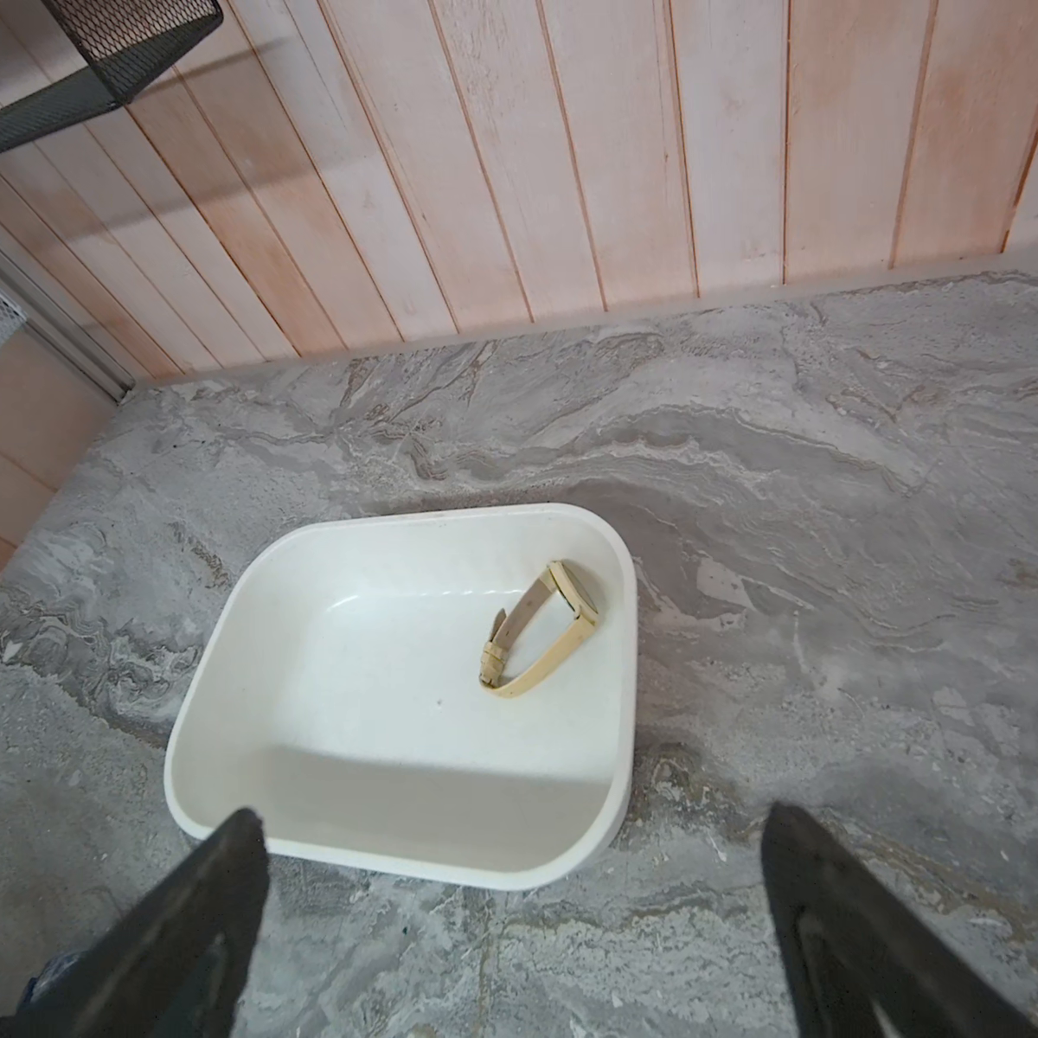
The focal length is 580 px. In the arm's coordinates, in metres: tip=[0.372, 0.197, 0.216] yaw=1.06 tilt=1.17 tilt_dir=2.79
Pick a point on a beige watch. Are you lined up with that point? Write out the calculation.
Beige watch: pixel (539, 630)
Where the gripper would land if lowered straight down: (691, 948)
Offset right in the picture ≈ -0.061 m
Offset up in the picture ≈ 0.142 m
Picture right, in the arm's axes = (cos(yaw), sin(yaw)) = (cos(1.06), sin(1.06)) = (0.489, 0.872)
Picture up, in the arm's axes = (-sin(yaw), cos(yaw)) = (-0.872, 0.489)
Move = offset right × picture right + offset up × picture up = -0.061 × (0.489, 0.872) + 0.142 × (-0.872, 0.489) = (-0.154, 0.016) m
Goal = tip + move = (0.372, 0.197) + (-0.154, 0.016) = (0.218, 0.213) m
Distance to move = √((-0.154)² + 0.016²) = 0.155 m
Lined up (within 0.02 m)? 0.155 ≥ 0.02, so no
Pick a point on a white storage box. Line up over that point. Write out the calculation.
White storage box: pixel (192, 747)
Where the gripper would land if lowered straight down: (691, 948)
Offset right in the picture ≈ -0.240 m
Offset up in the picture ≈ 0.082 m
Picture right, in the arm's axes = (cos(yaw), sin(yaw)) = (cos(1.06), sin(1.06)) = (0.489, 0.872)
Picture up, in the arm's axes = (-sin(yaw), cos(yaw)) = (-0.872, 0.489)
Move = offset right × picture right + offset up × picture up = -0.240 × (0.489, 0.872) + 0.082 × (-0.872, 0.489) = (-0.189, -0.169) m
Goal = tip + move = (0.372, 0.197) + (-0.189, -0.169) = (0.183, 0.028) m
Distance to move = √((-0.189)² + (-0.169)²) = 0.254 m
Lined up before the move (within 0.02 m)? 0.254 ≥ 0.02, so no
